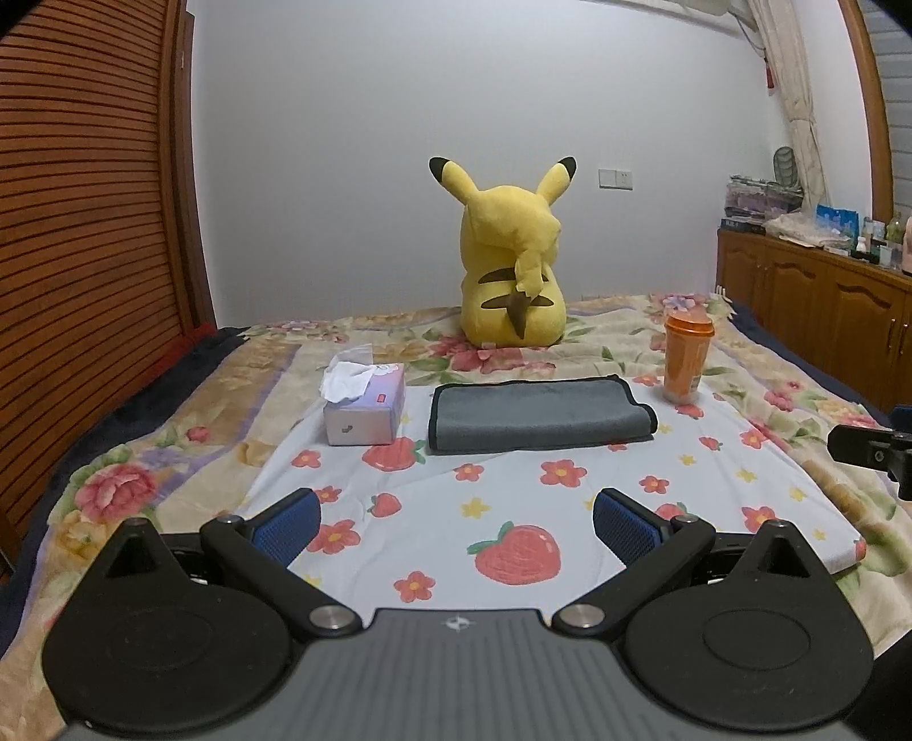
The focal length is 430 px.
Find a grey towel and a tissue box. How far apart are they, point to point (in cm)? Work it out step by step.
Grey towel: at (535, 414), depth ≈ 56.6 cm
Tissue box: at (365, 406), depth ≈ 52.3 cm
Offset in the image plane ≈ 22.0 cm
Depth offset = 56.6 − 52.3 = 4.3 cm
Straight-line distance = √(offset in the image plane² + depth offset²) = √(22.0² + 4.3²) = 22.4 cm
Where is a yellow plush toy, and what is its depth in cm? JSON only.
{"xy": [512, 273], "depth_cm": 86.3}
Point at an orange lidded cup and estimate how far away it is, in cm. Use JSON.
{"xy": [687, 357], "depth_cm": 57.3}
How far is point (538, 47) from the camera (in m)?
1.398
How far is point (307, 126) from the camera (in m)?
1.508
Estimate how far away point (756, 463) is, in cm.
44.3
